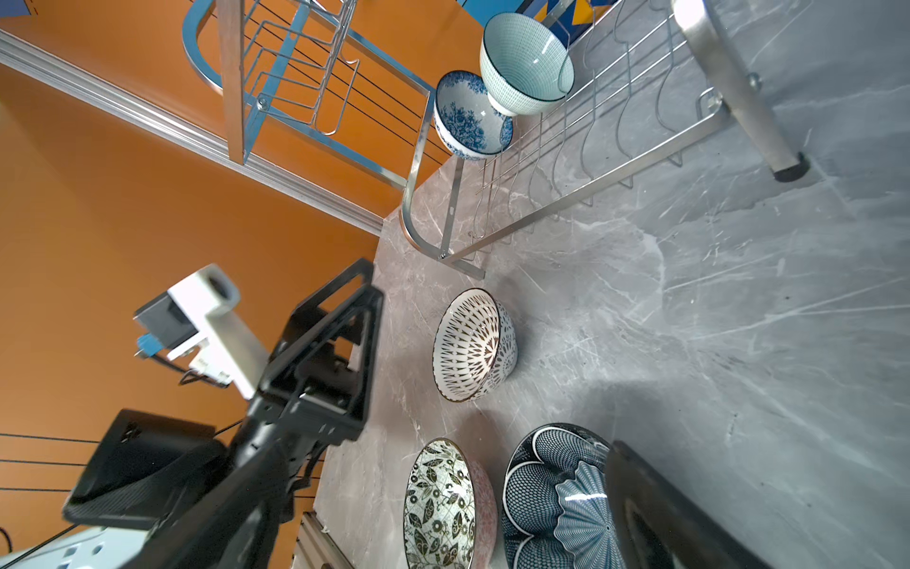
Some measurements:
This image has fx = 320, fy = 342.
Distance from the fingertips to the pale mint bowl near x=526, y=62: 0.426 metres.
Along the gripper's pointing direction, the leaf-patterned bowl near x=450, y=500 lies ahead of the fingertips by 0.146 metres.
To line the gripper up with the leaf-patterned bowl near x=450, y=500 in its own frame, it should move 0.004 metres to the right and 0.269 metres down.
